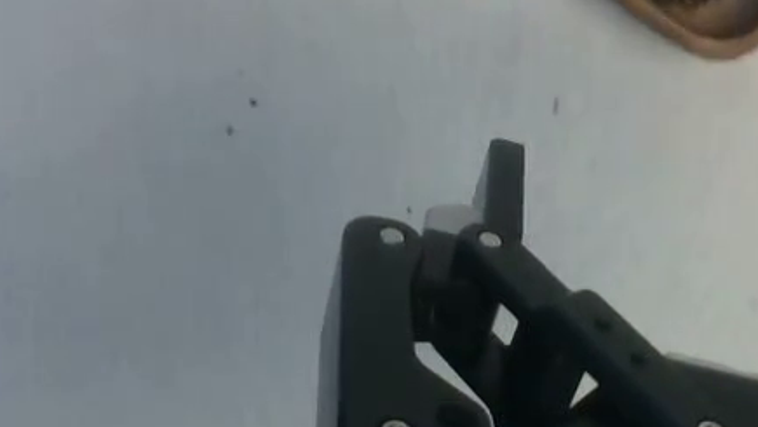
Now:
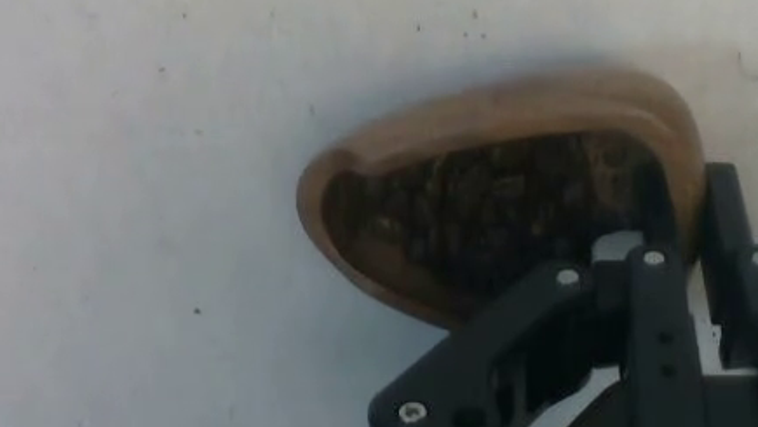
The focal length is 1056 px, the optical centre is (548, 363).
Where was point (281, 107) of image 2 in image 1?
out of view
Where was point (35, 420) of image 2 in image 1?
[207, 58]
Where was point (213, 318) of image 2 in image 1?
out of view
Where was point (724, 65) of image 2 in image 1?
out of view
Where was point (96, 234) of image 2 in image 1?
out of view
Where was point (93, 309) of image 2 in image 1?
out of view
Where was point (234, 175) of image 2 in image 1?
out of view
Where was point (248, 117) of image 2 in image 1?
out of view
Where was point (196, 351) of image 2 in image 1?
[389, 18]
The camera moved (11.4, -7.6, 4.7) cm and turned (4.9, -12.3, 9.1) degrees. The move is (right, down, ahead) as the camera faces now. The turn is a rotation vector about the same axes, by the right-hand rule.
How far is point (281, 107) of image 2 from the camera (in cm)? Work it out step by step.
In image 1: out of view, so can't triangulate
Estimated depth ≈ 26.7 cm
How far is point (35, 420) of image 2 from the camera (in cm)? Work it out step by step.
In image 1: (207, 58)
Lens distortion: small
With the camera's turn undone = (207, 58) rotated by (-4.9, 12.3, -9.1) degrees = (414, 202)
Parallax in x = 414 − 35 = 379 px
Pixels from centre = 414 − 548 = -134 px
Depth = (focal length × move right − pixels from centre × move ahead) ÷ parallax = (1056 × 11.4 − (-134) × 4.7) ÷ 379 = (12038.4 − (-629.8)) ÷ 379 = 12668.2 ÷ 379 = 33.4 cm
